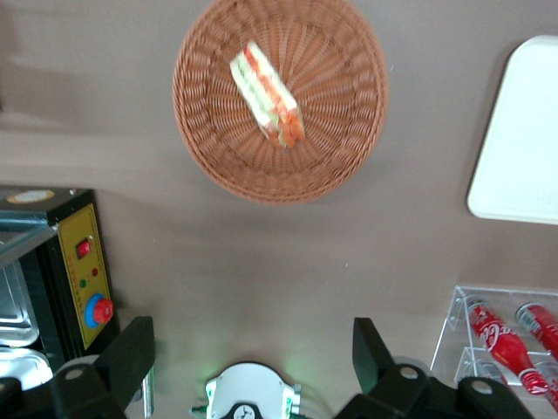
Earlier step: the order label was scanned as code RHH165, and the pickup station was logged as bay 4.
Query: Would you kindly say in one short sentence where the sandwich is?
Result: The sandwich is in the round basket.
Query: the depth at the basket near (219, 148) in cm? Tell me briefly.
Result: Depth: 52.3 centimeters.
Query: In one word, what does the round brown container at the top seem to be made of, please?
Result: Wicker
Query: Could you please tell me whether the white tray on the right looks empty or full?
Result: Empty
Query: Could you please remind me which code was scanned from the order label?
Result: RHH165
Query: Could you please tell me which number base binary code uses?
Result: Base two
